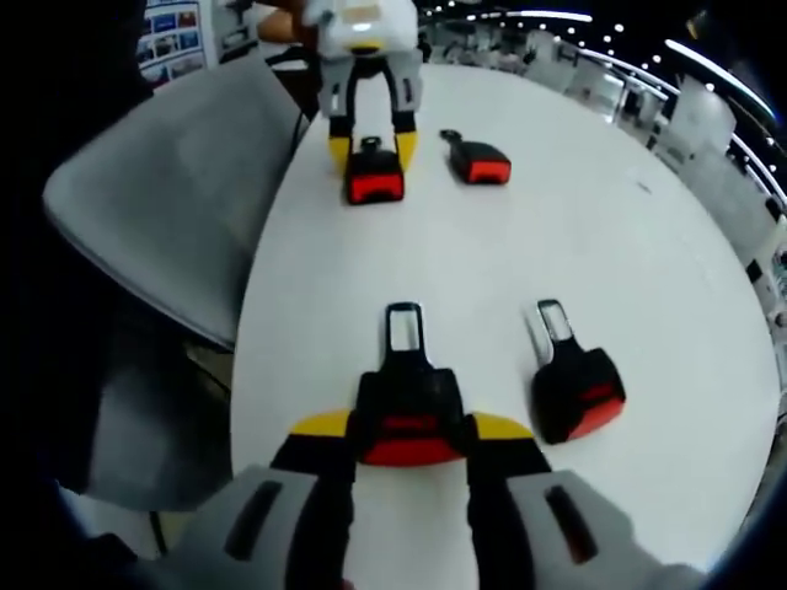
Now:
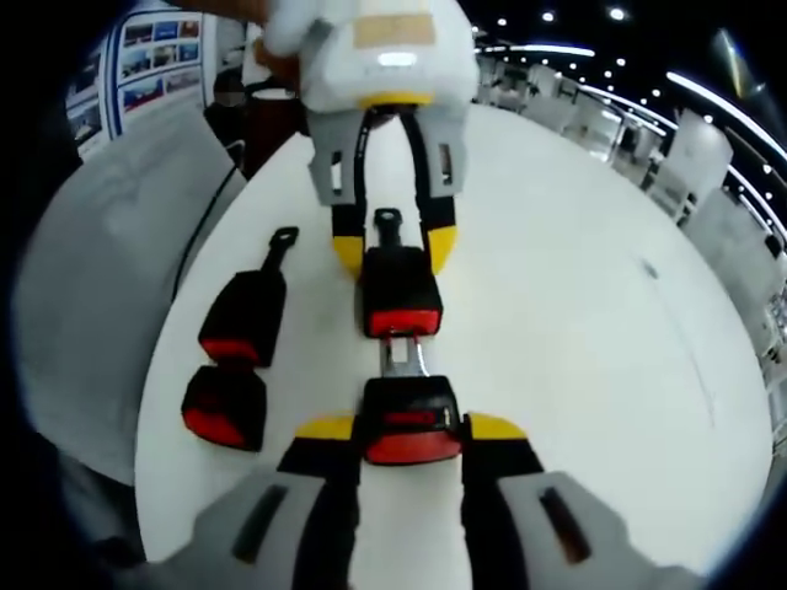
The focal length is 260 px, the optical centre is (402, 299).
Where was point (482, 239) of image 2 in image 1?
[516, 150]
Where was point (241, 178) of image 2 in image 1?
[306, 121]
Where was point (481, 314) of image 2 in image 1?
[528, 183]
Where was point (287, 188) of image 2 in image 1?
hidden
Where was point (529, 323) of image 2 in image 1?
[559, 191]
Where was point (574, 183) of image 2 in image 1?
[577, 129]
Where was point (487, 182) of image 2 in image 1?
[509, 121]
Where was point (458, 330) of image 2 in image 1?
[517, 187]
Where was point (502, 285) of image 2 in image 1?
[536, 172]
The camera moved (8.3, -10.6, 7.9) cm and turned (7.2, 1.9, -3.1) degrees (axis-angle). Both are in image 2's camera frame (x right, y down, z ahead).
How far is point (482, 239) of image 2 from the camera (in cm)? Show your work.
Match in image 1: (516, 150)
Lens distortion: too large to triangulate
Depth: about 26.0 cm
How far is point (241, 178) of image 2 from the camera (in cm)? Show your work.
Match in image 1: (306, 121)
Lens distortion: too large to triangulate
Depth: about 33.5 cm
